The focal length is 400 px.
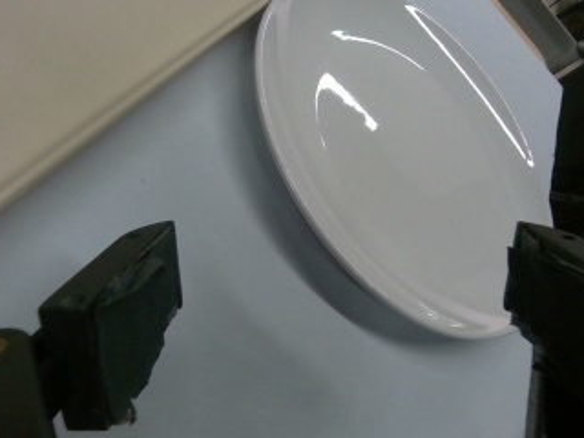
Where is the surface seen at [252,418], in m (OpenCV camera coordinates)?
(-0.012, 0.062, 0.122)

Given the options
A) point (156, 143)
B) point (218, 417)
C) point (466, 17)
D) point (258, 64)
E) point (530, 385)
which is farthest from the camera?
point (466, 17)

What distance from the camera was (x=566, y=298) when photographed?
0.074m

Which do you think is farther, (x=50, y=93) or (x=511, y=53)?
(x=511, y=53)

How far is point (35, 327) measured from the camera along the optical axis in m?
0.103

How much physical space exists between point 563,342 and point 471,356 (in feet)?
0.390

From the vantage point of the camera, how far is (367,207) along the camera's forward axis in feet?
0.593

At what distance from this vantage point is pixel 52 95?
0.125m

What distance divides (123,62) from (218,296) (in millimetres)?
89

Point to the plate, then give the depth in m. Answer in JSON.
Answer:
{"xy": [396, 154], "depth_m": 0.206}

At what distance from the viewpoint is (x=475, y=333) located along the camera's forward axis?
0.169 metres

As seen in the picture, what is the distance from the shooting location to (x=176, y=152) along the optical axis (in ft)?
0.466

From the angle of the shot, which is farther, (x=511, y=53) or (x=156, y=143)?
(x=511, y=53)

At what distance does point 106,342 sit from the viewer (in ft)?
0.203

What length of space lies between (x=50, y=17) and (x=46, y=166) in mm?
56

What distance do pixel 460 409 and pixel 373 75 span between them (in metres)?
0.173

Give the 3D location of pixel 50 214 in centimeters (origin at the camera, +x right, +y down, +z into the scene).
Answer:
(-6.9, -0.1, 11.4)

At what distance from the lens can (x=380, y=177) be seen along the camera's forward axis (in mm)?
192
